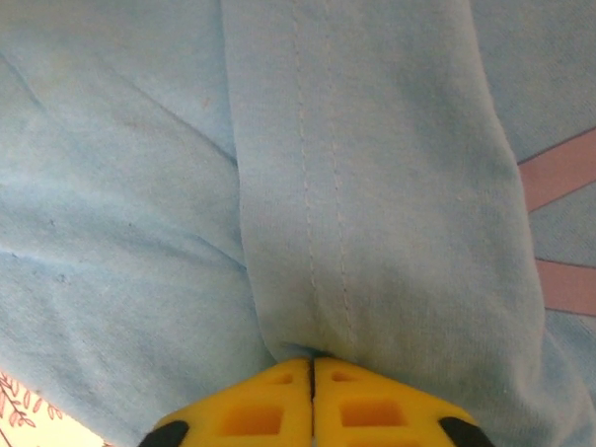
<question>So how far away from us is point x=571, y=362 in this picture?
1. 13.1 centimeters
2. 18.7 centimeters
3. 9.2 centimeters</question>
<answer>3</answer>
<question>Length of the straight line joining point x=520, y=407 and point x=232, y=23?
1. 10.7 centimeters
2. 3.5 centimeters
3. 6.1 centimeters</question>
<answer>1</answer>
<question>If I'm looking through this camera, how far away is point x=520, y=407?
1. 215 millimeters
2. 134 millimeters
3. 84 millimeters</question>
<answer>3</answer>
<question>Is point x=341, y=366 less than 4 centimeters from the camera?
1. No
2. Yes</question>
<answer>1</answer>
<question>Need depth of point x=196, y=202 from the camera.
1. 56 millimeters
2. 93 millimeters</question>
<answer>2</answer>
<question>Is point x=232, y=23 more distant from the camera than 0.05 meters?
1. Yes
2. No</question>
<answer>1</answer>
